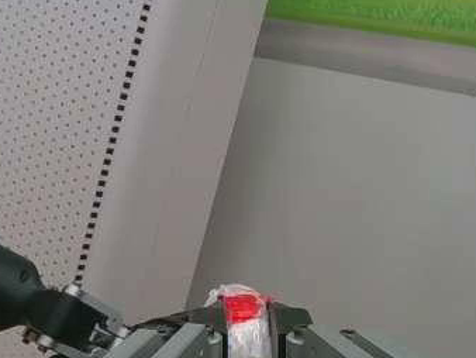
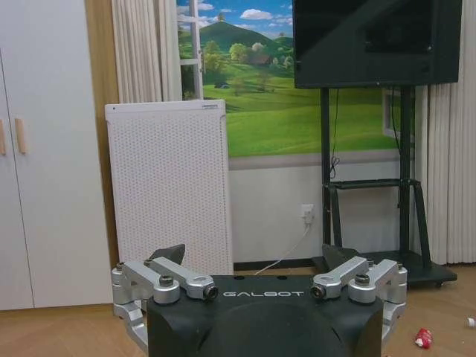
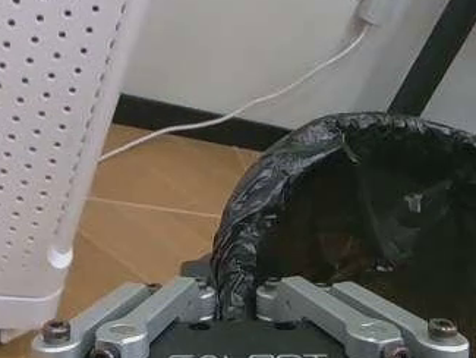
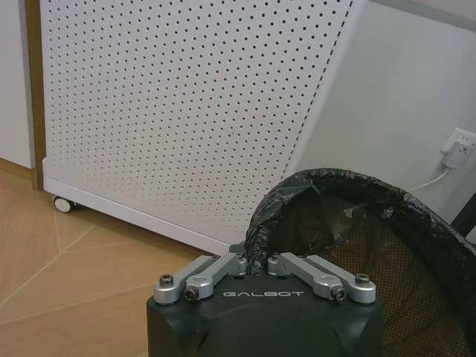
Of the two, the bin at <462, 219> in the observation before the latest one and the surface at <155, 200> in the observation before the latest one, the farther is the surface at <155, 200> in the observation before the latest one.
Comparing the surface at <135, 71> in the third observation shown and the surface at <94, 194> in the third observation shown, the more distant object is the surface at <135, 71> in the third observation shown.
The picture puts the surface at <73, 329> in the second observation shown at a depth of 142.4 cm.
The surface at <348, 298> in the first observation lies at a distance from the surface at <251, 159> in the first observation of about 34.3 cm.
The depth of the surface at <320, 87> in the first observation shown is 111.6 cm.
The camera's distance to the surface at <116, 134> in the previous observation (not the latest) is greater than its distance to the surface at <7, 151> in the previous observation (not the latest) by 57.8 cm.
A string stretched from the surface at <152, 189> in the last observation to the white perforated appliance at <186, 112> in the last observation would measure 19.4 cm.
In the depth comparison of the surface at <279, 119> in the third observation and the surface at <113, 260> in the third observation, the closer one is the surface at <113, 260> in the third observation.
